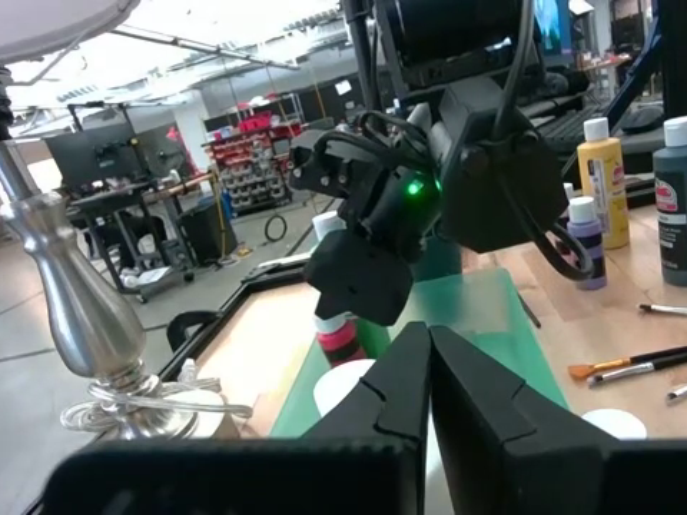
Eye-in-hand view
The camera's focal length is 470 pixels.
Gripper needs to go left or right to reach the magenta paint bottle at x=586, y=228? Return JSON.
=> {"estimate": "right"}
Is the white cap at x=681, y=128 within a radius of 96 centimeters around the gripper fingertips? Return JSON.
=> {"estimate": true}
